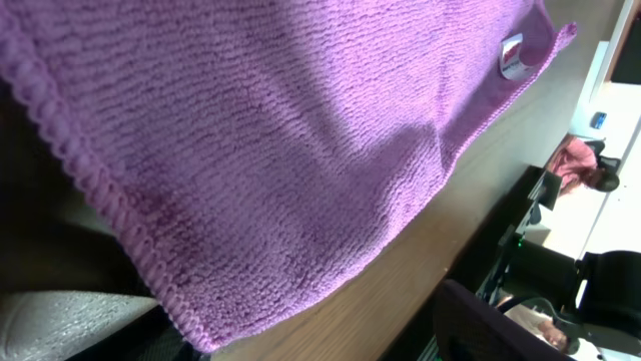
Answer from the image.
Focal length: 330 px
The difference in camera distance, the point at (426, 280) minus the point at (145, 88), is 20.5 cm.
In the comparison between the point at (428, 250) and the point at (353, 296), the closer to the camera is the point at (353, 296).
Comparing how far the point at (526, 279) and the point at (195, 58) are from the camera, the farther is the point at (526, 279).
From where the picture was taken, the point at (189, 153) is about 7.0 cm away.
